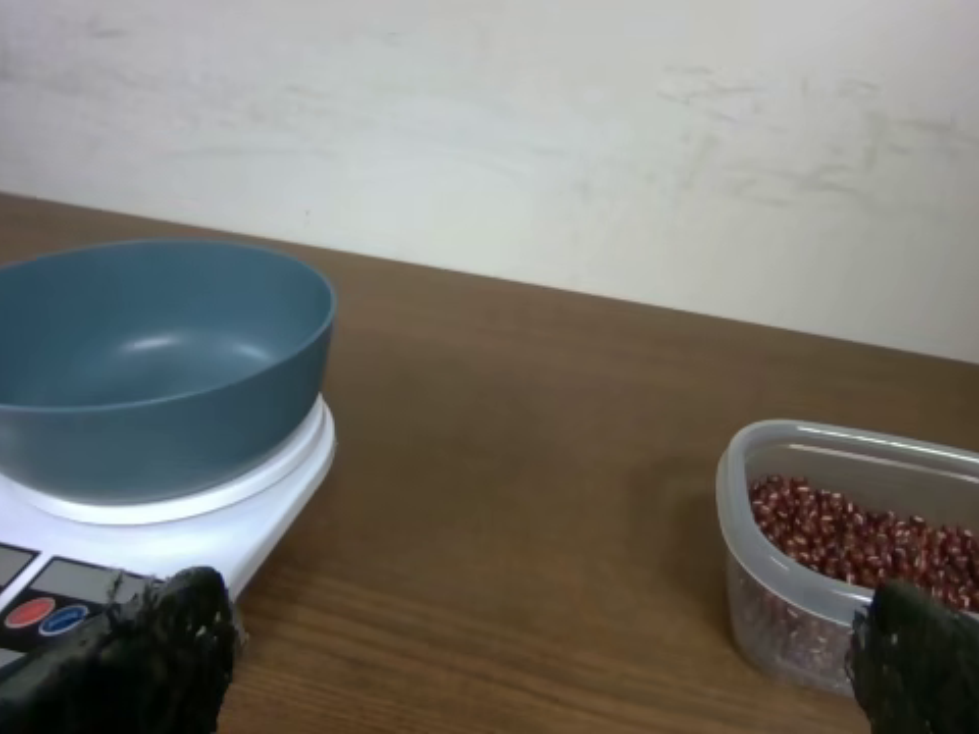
[request] What lateral offset separates the scale at pixel (21, 557) from the gripper's fingertips (cm)? Tell me briefly.
[reply] Just about 22.0 centimetres left.
[request] How far left or right should I steer the arm to line up with the bowl at pixel (117, 359) (cm)? Tell me briefly.
[reply] Looks like 23.8 centimetres left.
[request] gripper pushed 7 centimetres where it points... still short of the scale at pixel (21, 557)? Yes or no?
[reply] yes
